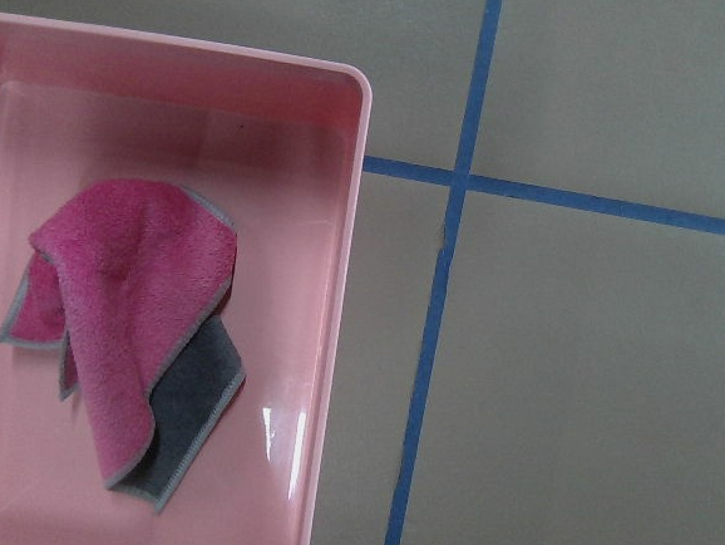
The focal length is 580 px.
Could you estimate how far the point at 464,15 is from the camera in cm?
36.6

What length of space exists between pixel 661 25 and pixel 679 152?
0.081m

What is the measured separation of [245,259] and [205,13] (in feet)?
0.511

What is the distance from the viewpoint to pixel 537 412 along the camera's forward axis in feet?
1.254

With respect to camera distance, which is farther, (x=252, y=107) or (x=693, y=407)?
(x=693, y=407)

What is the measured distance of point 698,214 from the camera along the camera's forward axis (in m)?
0.377

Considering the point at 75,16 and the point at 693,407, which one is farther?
the point at 693,407

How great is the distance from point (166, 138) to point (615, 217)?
29.1 centimetres

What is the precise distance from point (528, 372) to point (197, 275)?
0.724 ft

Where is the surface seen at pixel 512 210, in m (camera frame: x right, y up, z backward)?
(0.096, 0.040, -0.374)

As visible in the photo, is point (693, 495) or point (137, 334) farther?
point (693, 495)

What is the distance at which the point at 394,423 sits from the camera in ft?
1.249

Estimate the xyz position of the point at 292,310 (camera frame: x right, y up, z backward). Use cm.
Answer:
(-4.5, -2.5, -37.5)

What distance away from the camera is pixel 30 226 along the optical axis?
1.203 ft

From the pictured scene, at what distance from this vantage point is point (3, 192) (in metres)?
0.364

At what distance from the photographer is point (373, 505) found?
383mm

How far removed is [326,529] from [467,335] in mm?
158

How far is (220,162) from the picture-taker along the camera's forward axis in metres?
0.367

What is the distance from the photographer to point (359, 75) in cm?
26.5

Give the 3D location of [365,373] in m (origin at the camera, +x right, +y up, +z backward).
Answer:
(0.002, -0.066, -0.379)

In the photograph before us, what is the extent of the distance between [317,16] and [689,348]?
32.1cm
